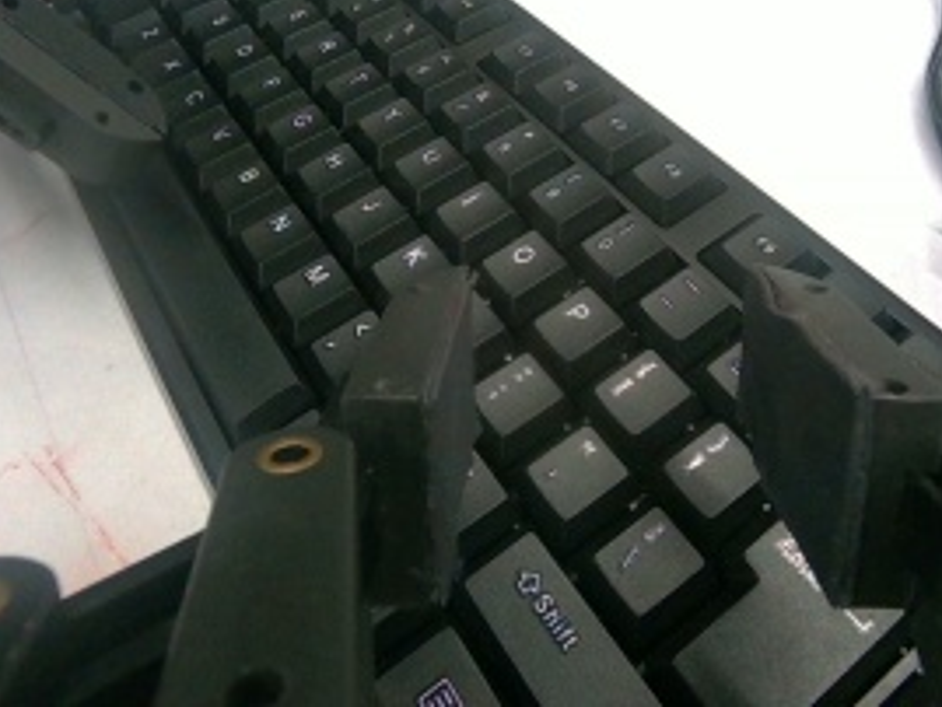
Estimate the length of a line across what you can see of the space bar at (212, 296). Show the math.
Physical size ≈ 1.6 cm
Edge pixels: (169, 319), (237, 284)
Apparent size = √((237 - 169)² + (319 - 284)²) = 76 px
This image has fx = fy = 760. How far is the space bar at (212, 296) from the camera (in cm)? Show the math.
Distance from the camera = focal length · physical size / apparent size = 760 · 1.6 / 76 = 16.0 cm
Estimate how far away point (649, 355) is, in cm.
14.3
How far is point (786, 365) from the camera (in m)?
0.09
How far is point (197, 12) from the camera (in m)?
0.23
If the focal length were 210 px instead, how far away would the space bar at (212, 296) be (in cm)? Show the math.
Distance from the camera = focal length · physical size / apparent size = 210 · 1.6 / 76 = 4.4 cm
